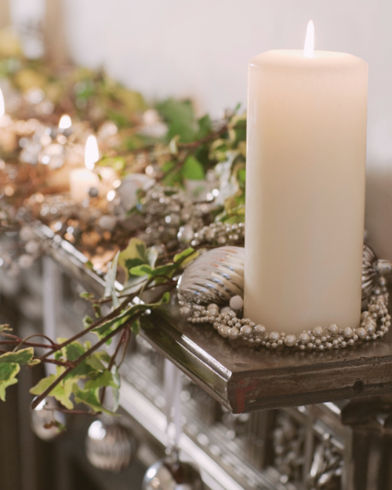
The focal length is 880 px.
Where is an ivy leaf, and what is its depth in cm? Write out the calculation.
Pixel: (118, 320)
Endpoints: (96, 333), (143, 304)
Size in pixels = sqrt((143 - 96)^2 + (333 - 304)^2) = 55 px
Physical size ≈ 3.3 cm
Distance = focal length * physical size / size in pixels = 880 * 3.3 / 55 = 52.8 cm
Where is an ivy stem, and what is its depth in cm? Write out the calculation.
Pixel: (82, 358)
Endpoints: (31, 404), (142, 311)
Size in pixels = sqrt((142 - 31)^2 + (404 - 311)^2) = 145 px
Physical size ≈ 8.3 cm
Distance = focal length * physical size / size in pixels = 880 * 8.3 / 145 = 50.4 cm
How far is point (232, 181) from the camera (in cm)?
63.1
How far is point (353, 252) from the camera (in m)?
0.484
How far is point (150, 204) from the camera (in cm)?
64.3
